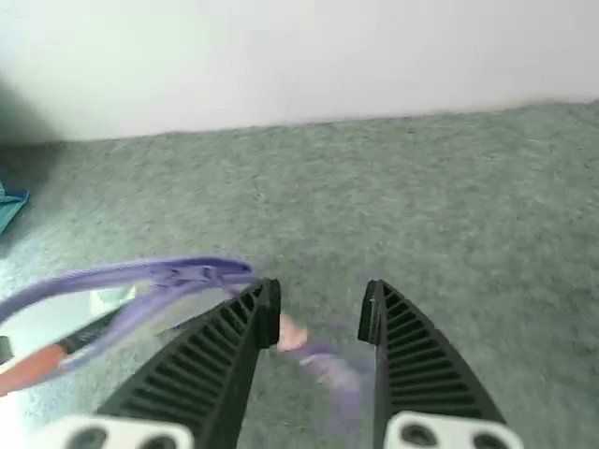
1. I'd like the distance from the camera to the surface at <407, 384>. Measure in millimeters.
90 millimeters
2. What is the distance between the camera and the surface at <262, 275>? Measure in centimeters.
40.2 centimeters
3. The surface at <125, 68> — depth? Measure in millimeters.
453 millimeters
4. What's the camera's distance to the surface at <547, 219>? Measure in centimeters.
36.8 centimeters
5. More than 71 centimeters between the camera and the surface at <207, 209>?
No
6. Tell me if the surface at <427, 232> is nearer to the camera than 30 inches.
Yes
